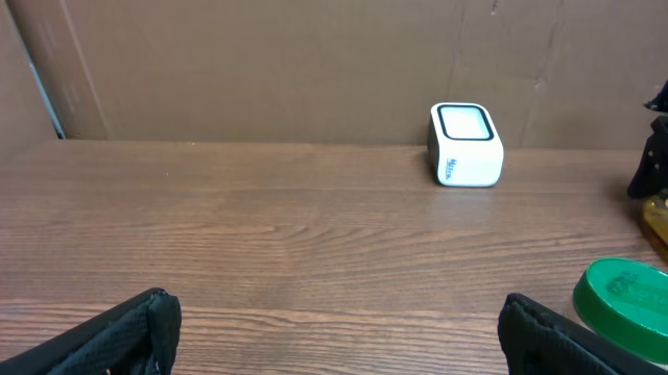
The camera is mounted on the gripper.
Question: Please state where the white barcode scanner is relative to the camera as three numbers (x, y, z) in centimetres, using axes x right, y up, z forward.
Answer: (18.1, 5.9, 47.1)

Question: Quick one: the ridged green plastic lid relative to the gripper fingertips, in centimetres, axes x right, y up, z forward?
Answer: (18.2, -3.3, 11.7)

